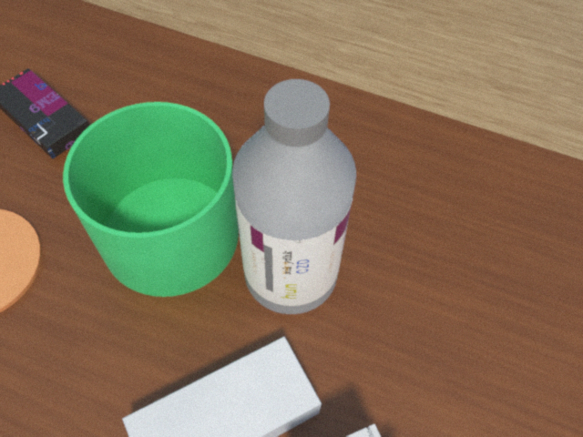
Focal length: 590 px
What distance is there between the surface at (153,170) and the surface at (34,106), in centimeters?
About 12.0 centimetres
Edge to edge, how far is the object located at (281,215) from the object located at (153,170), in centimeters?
About 0.9 centimetres
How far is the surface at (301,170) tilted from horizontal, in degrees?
About 60 deg
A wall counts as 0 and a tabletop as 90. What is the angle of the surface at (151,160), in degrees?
About 1 deg
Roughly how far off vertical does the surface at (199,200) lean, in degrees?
About 90 deg
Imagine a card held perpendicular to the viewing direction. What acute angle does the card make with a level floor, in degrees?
About 31 deg
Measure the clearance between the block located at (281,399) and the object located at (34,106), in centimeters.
About 22.1 centimetres
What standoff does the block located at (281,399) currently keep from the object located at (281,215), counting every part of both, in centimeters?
About 2.5 centimetres
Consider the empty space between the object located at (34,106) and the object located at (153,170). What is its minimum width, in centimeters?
About 6.7 centimetres
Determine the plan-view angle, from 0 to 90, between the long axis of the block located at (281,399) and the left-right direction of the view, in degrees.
About 28 deg
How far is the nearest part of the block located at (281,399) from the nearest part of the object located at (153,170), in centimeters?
About 6.6 centimetres
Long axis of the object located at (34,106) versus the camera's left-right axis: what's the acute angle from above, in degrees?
About 44 deg
